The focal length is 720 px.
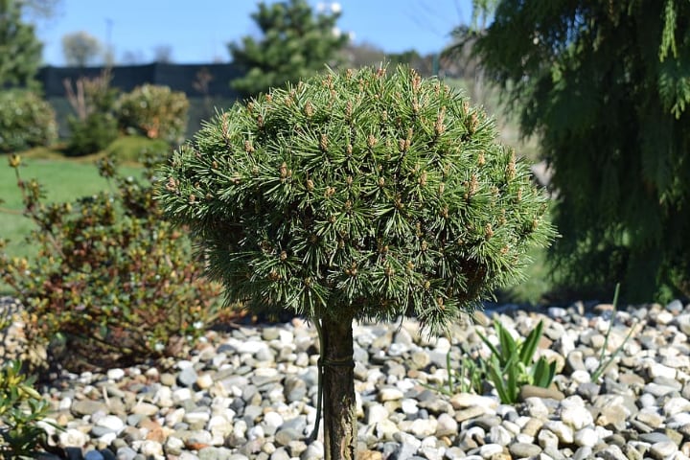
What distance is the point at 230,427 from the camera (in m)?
3.33

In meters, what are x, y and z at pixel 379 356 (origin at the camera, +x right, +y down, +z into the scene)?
(0.18, 0.68, 3.92)

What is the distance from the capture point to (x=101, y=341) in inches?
156

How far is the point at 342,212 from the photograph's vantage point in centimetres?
197

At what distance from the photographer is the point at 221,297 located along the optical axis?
491 cm

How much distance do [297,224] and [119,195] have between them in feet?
8.34

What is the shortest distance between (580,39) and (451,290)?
3.38 meters

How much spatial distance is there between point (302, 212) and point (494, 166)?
607 mm

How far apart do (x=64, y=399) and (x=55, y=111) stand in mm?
18633

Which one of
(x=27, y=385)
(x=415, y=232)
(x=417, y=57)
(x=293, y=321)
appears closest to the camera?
(x=415, y=232)

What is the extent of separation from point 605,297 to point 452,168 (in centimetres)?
388

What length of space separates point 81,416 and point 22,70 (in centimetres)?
2440

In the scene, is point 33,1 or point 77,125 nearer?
point 77,125

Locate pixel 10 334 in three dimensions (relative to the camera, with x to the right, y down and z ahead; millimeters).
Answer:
(-2146, 672, 4641)

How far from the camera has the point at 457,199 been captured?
2.03 metres

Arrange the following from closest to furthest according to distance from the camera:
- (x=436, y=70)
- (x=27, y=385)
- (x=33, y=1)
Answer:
(x=27, y=385)
(x=436, y=70)
(x=33, y=1)

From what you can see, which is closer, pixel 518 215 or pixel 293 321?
pixel 518 215

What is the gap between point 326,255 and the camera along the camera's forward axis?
6.71 ft

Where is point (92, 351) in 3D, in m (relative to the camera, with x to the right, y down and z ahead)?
(-1.43, 0.69, 4.11)

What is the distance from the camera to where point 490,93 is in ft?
26.4

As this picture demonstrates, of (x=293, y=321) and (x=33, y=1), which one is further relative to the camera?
(x=33, y=1)

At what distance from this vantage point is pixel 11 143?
18.0 m

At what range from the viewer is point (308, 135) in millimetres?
2021
